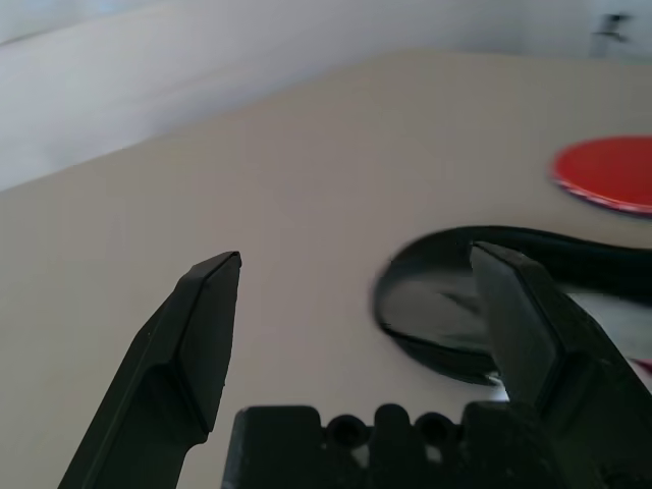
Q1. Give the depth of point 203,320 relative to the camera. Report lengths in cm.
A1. Approximately 9.5 centimeters.

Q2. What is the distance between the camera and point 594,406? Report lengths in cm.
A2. Its depth is about 7.2 centimeters.

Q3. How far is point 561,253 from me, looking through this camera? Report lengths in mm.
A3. Estimated at 336 millimeters.

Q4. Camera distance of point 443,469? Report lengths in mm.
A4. Somewhere near 56 millimeters.

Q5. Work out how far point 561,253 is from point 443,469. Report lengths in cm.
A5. Around 33.5 centimeters.

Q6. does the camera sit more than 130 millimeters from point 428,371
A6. yep

